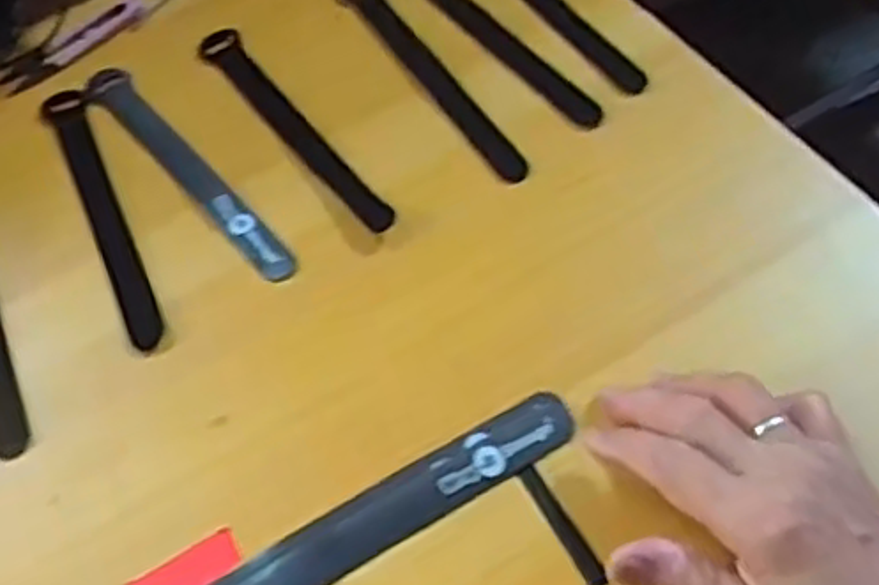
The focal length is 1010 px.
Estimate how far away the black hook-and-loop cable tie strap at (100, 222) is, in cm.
54.5
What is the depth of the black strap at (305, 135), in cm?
56.8
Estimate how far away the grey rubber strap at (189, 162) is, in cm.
55.8
